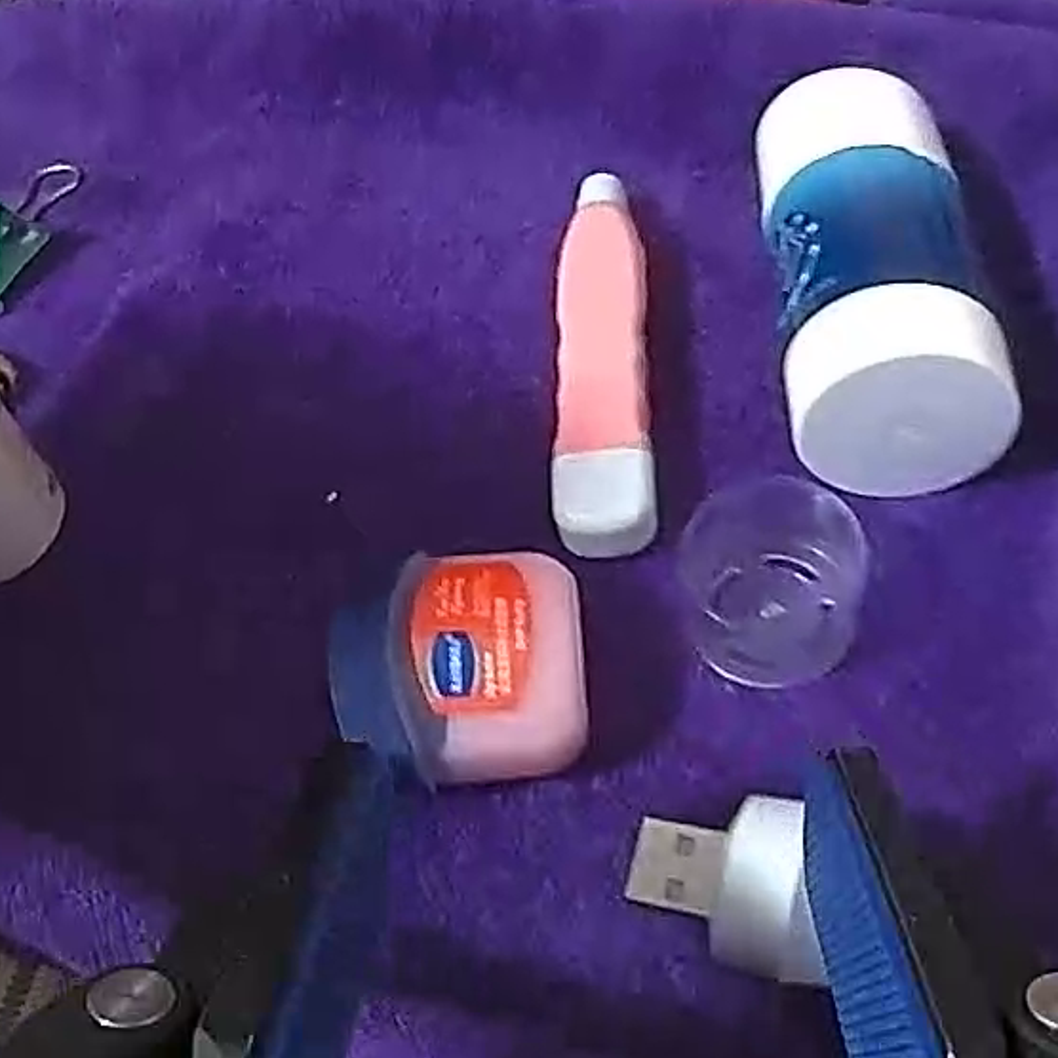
If the image were flipped top to bottom before planning, on which side, right or left, would the blue-white bottle near x=880, y=290 appear? right
Using only one horizontal arrow key, which one, right or left, walks a crosshair from the Vaseline jar onto the blue-white bottle near x=880, y=290? right
Suppose the gripper picks items starting from the bottom of the frame and working up. Which of the Vaseline jar or the blue-white bottle near x=880, y=290 does it pick first? the Vaseline jar
